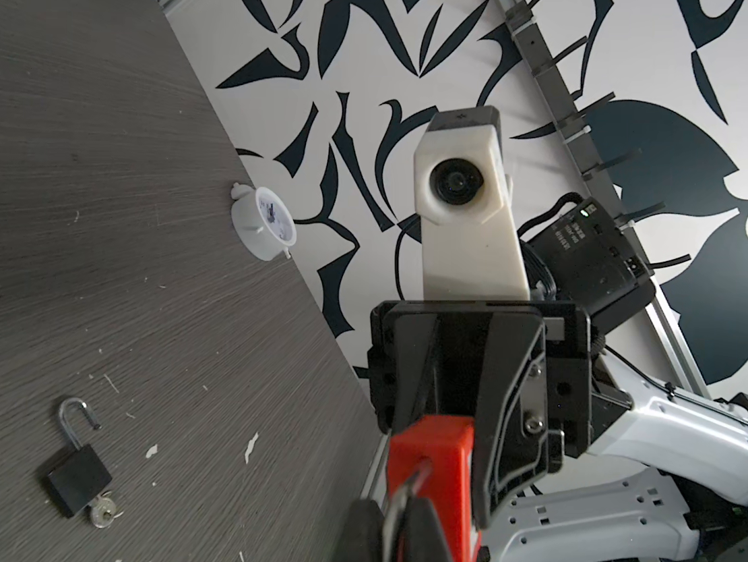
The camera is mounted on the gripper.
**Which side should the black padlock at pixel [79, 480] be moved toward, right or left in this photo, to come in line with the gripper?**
right

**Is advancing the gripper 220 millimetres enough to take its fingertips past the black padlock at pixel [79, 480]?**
yes

